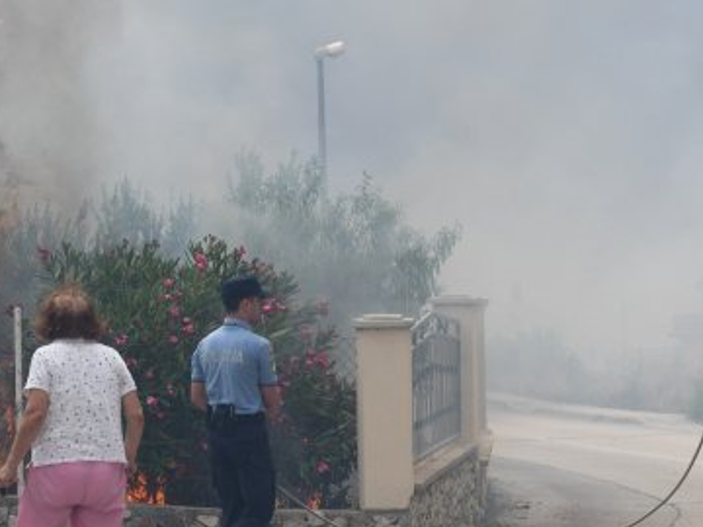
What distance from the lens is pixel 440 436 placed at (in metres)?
19.2

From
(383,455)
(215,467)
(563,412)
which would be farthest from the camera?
(563,412)

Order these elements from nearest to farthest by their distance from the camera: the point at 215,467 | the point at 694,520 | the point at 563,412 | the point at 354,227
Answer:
the point at 215,467
the point at 694,520
the point at 354,227
the point at 563,412

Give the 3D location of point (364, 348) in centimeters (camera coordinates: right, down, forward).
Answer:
(9, 59, 1570)

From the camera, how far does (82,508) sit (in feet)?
33.0

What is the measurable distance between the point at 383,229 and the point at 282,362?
19345 millimetres

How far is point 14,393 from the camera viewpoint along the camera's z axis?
16304mm

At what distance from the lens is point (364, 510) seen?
15326 millimetres

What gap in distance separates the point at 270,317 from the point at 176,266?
814 millimetres

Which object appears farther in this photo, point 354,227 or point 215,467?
point 354,227

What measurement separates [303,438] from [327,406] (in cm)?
29

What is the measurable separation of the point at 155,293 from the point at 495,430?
20.4m

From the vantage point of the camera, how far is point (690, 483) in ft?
74.2

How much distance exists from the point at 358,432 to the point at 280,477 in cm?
112

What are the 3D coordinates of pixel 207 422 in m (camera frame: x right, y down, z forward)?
(-0.79, 0.87, 12.28)

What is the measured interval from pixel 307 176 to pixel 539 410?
1217 centimetres

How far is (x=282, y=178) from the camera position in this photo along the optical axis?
3636 cm

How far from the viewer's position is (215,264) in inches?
679

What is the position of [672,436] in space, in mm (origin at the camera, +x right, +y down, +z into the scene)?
(4861, 2621, 34218)

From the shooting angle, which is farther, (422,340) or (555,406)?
(555,406)

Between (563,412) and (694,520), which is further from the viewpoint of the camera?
(563,412)

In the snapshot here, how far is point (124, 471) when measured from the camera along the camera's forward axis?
1021cm

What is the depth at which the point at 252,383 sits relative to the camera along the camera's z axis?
12120 mm
